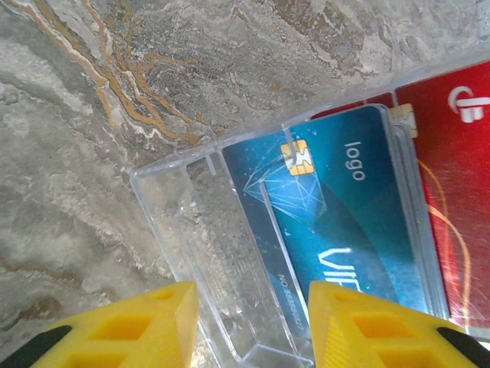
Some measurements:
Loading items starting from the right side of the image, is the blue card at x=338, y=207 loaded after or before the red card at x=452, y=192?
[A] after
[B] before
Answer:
[A]
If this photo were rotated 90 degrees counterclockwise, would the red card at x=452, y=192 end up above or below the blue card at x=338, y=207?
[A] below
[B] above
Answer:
[B]
